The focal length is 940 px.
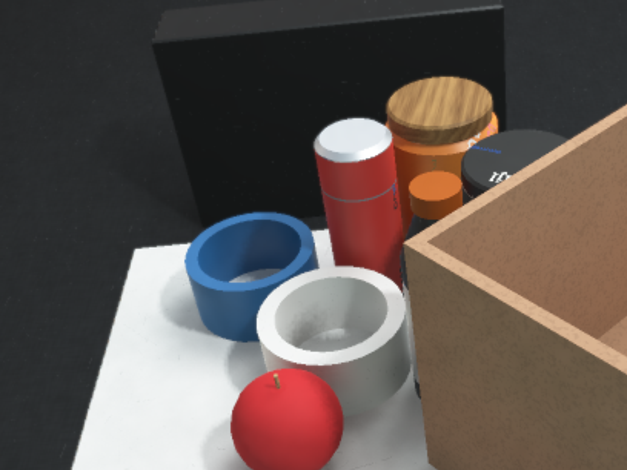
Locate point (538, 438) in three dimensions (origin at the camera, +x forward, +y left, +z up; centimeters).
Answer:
(45.6, -11.2, -10.1)

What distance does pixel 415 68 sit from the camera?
6.145 feet

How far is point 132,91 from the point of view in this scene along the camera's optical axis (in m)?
2.720

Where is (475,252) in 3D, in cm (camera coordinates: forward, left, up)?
(50.1, -8.7, -0.9)

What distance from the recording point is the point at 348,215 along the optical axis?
64.8 cm

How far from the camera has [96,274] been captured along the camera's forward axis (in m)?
2.040

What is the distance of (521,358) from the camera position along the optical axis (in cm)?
43.5

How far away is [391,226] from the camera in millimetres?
660

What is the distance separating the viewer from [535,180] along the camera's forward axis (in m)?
0.509

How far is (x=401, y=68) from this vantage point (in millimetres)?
1874

